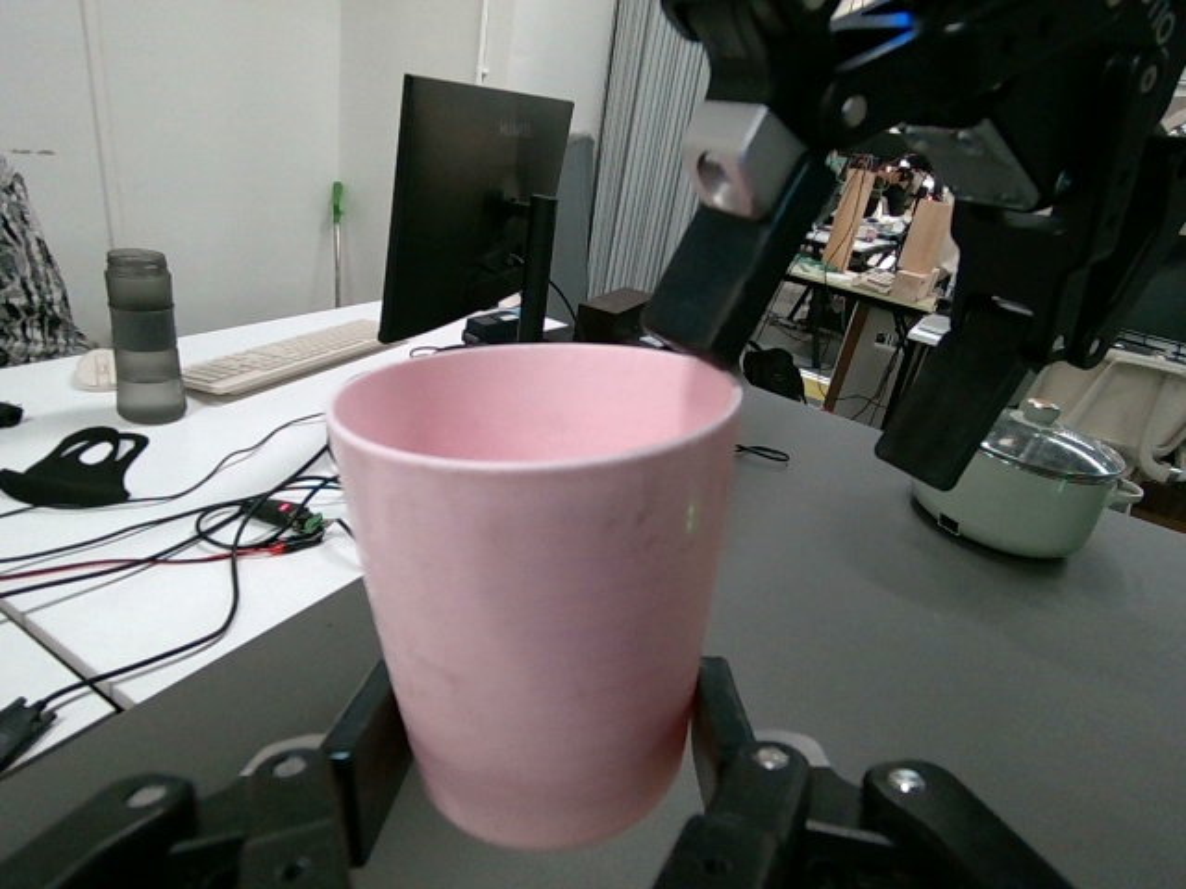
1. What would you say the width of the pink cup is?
2.1 in.
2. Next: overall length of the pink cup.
3.8 in.
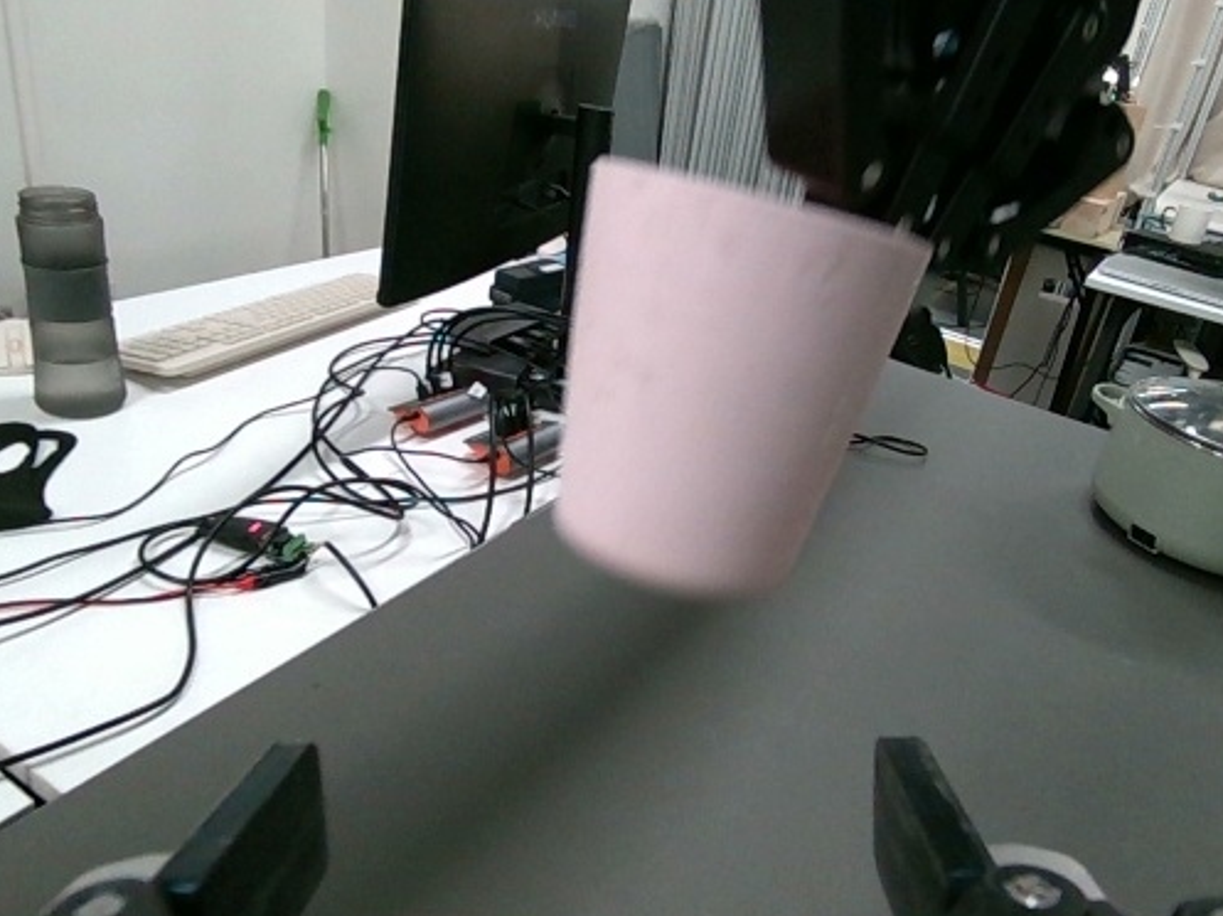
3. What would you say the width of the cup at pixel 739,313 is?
2.7 in.
